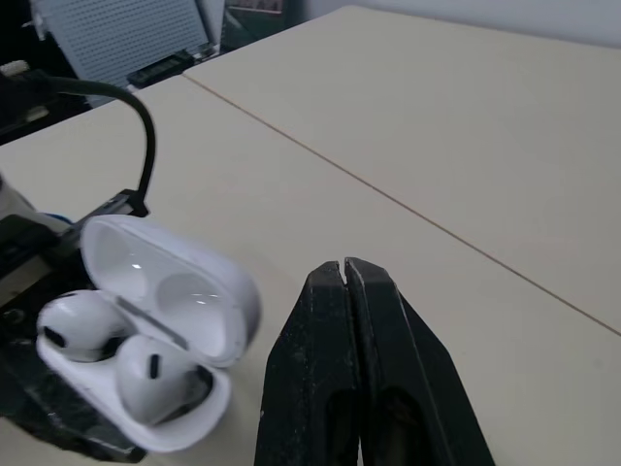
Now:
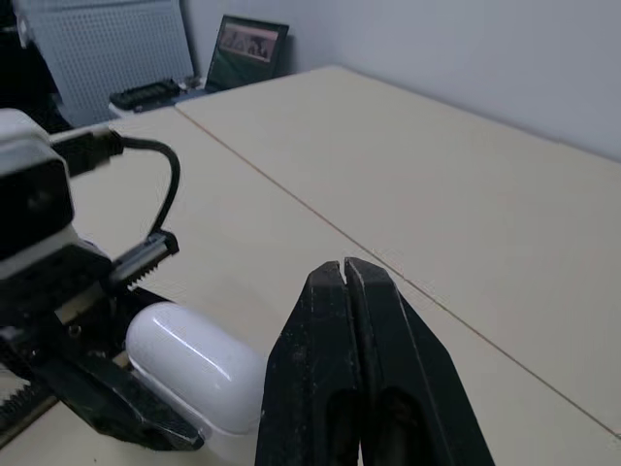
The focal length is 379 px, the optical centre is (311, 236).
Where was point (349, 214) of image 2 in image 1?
[372, 161]
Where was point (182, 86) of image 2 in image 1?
[197, 56]
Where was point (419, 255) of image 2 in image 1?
[456, 199]
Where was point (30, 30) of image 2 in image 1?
[44, 21]
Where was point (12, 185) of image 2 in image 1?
out of view
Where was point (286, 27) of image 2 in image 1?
out of view
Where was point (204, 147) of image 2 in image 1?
[213, 110]
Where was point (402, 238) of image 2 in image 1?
[434, 181]
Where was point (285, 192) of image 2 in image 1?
[300, 146]
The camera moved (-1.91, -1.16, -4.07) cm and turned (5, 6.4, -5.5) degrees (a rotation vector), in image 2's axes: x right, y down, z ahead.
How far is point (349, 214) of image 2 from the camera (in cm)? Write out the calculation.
Match in image 1: (372, 161)
Lens distortion: small
Corrected for the turn = (372, 161) rotated by (-5, -6.4, 5.5) degrees = (334, 200)
Parallax in x = 334 - 349 = -15 px
Pixels from centre = 334 - 311 = 23 px
Depth = (focal length * move right - pixels from centre * move ahead) / parallax = (379 * (-1.91) - 23 * (-4.07)) / (-15) = (-723.89 - (-93.61)) / (-15) = -630.28 / (-15) = 42.0 cm
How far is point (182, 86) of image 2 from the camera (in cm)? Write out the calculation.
Match in image 1: (197, 56)
Lens distortion: small
Corrected for the turn = (197, 56) rotated by (-5, -6.4, 5.5) degrees = (171, 77)
Parallax in x = 171 - 182 = -11 px
Pixels from centre = 171 - 311 = -140 px
Depth = (focal length * move right - pixels from centre * move ahead) / parallax = (379 * (-1.91) - (-140) * (-4.07)) / (-11) = (-723.89 - 569.8) / (-11) = -1293.69 / (-11) = 117.6 cm
